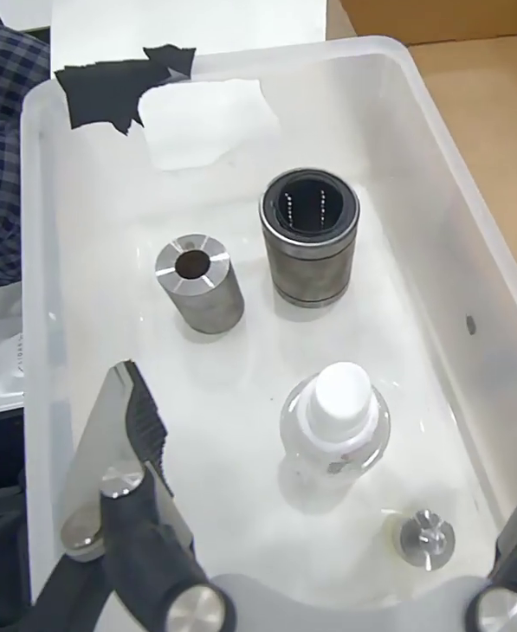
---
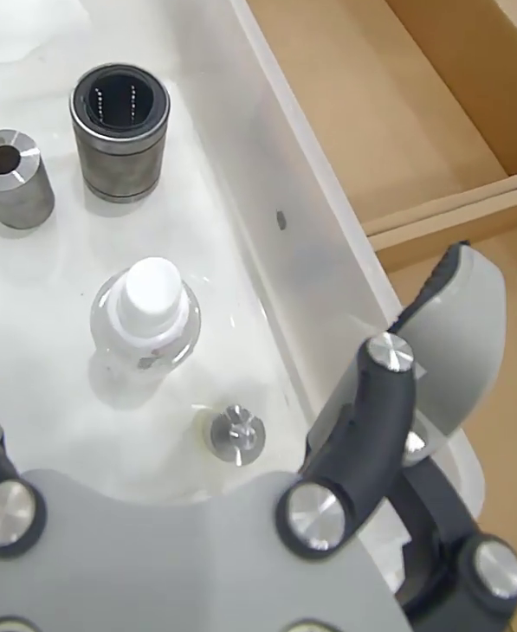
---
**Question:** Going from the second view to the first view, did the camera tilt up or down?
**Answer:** Up.

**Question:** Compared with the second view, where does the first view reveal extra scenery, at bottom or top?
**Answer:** Top.

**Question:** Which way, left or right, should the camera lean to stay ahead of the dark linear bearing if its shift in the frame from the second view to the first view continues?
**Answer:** Right.

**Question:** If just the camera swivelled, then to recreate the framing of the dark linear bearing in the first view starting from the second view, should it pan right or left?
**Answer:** Left.

